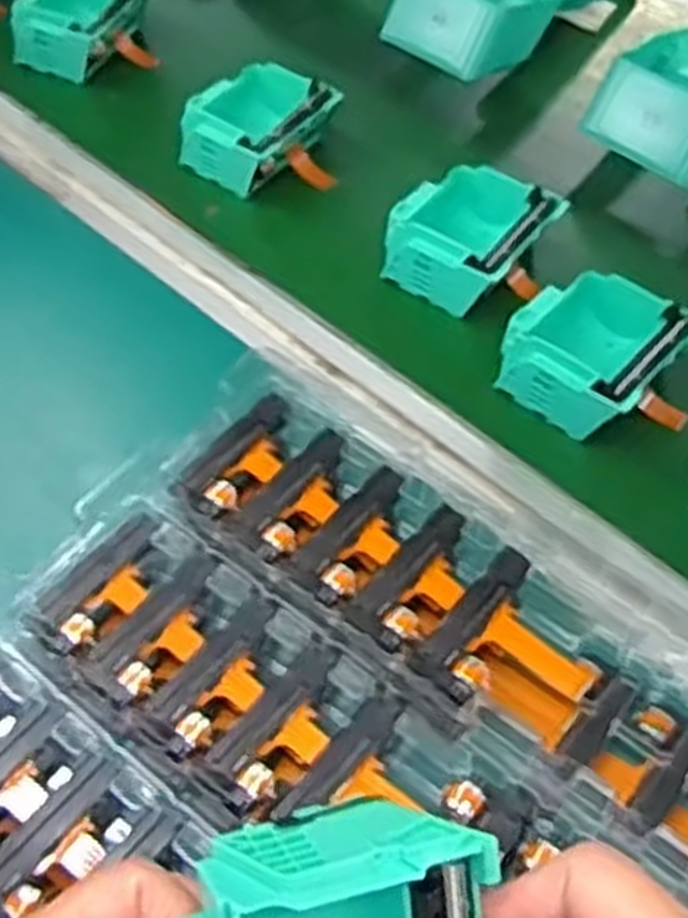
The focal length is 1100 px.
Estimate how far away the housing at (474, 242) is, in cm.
59.6
